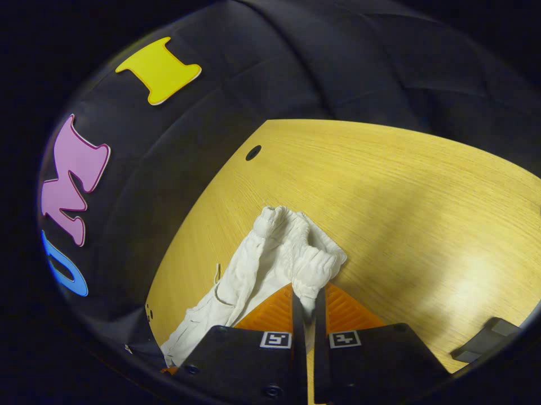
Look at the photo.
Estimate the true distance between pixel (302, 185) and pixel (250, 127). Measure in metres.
0.40 metres.
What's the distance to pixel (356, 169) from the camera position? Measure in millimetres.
225 millimetres.
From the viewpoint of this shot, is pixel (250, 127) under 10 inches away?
No.
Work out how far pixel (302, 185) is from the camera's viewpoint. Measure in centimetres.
28 centimetres.
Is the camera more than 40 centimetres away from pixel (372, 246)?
No.
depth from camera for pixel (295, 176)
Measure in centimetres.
30 centimetres.
